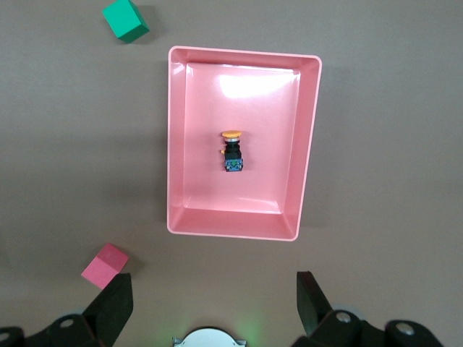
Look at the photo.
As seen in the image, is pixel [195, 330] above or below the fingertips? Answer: In the image, pixel [195, 330] is below the fingertips.
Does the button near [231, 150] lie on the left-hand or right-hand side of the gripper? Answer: That's right.
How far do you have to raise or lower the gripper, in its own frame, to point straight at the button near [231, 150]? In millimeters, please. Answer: Go 61 mm up.
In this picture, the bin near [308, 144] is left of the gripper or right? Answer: From what I can see, right.
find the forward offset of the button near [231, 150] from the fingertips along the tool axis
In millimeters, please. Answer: 388 mm ahead.
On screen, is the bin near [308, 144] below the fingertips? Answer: No.
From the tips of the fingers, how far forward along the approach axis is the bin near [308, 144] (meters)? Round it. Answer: It's 0.32 m.
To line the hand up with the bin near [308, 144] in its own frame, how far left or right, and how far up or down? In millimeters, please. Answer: It's 141 mm right and 73 mm up.
